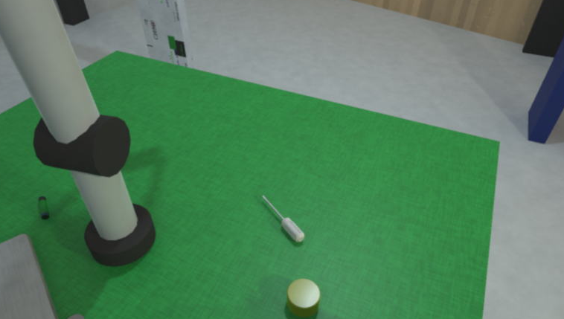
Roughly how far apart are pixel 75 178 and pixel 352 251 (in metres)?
0.35

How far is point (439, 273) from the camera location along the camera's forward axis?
0.50 meters

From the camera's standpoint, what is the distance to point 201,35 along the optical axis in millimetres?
2649

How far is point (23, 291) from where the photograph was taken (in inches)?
18.29

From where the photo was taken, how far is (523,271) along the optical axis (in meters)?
1.24

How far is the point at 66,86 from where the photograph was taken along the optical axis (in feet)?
1.17

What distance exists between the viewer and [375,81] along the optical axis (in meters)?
2.15

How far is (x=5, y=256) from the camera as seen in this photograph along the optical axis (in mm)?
503

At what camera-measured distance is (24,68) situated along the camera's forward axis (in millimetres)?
335

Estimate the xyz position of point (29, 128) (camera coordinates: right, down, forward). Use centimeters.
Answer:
(-49.1, -6.1, 74.5)

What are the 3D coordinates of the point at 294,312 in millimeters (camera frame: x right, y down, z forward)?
(14, 177, 456)

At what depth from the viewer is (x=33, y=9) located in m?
0.31

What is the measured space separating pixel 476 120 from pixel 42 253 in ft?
6.05

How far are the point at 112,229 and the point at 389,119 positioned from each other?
0.53m

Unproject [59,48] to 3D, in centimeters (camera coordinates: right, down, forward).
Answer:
(-19.6, -9.8, 33.9)

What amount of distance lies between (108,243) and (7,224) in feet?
0.63

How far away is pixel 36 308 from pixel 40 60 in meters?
0.29

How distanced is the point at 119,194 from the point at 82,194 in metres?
0.04
